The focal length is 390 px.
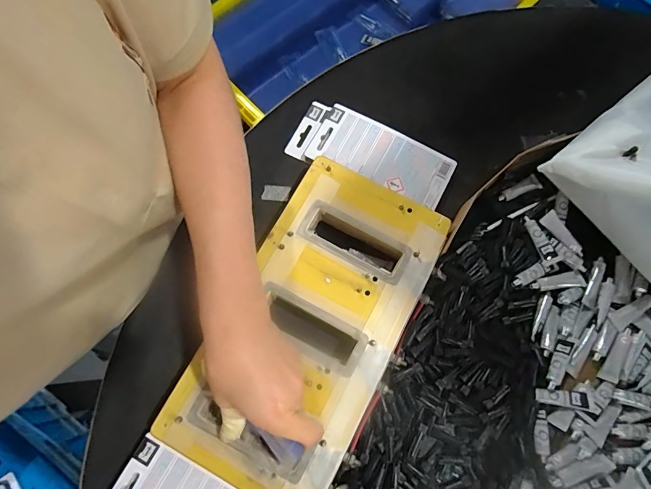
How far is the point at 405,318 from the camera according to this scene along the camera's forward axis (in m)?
0.38

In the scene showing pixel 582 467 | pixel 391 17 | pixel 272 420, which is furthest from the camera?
pixel 391 17

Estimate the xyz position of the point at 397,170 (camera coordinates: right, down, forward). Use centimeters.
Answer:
(8.3, -8.5, 44.3)

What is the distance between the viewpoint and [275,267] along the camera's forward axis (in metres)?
0.39

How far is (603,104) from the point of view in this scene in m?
0.45

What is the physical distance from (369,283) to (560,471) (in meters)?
0.25

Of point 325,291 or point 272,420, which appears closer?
point 272,420

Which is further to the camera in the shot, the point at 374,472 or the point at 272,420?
the point at 374,472

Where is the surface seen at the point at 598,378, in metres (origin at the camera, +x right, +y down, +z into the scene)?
(0.279, 0.137, 0.384)

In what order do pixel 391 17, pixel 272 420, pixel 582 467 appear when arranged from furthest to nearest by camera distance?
pixel 391 17 → pixel 582 467 → pixel 272 420

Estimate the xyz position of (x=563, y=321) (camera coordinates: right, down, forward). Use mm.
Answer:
(250, 81, 396)

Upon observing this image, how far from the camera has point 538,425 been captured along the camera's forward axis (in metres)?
0.37

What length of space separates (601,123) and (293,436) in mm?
430

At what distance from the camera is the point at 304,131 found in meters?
0.47

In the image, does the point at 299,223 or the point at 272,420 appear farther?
the point at 299,223

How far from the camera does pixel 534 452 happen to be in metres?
0.36

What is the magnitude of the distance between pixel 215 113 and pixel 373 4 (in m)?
0.58

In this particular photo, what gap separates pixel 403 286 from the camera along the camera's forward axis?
383 mm

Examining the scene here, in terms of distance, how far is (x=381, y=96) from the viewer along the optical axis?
486 millimetres

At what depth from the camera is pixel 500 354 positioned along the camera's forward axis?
1.283ft

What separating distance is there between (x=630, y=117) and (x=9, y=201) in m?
0.52

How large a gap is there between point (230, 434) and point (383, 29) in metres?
0.70

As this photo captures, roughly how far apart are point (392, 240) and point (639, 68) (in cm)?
40.0
